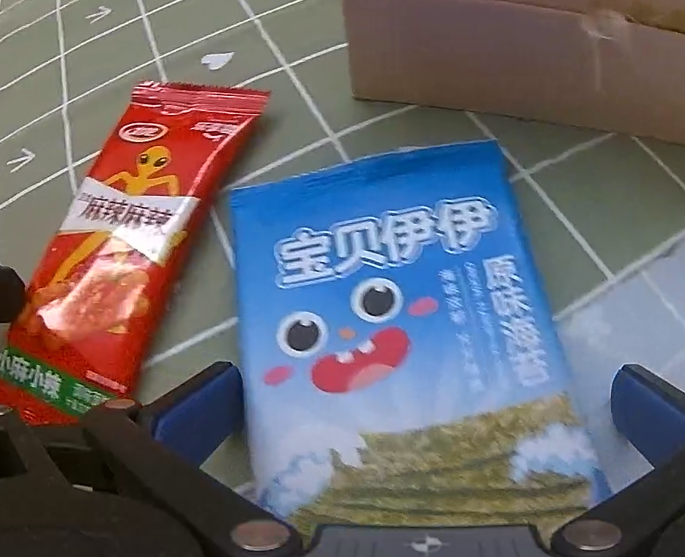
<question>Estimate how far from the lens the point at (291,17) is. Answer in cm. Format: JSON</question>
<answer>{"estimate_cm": 24.5}</answer>
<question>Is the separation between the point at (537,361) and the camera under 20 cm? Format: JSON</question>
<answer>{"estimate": true}</answer>
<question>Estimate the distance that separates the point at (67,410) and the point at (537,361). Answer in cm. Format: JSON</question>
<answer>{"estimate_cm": 13.6}</answer>
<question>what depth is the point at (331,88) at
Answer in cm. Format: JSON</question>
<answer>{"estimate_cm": 21.6}</answer>
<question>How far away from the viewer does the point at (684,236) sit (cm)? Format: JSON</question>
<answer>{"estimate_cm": 16.5}</answer>
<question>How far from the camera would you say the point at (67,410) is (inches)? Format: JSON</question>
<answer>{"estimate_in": 6.2}</answer>
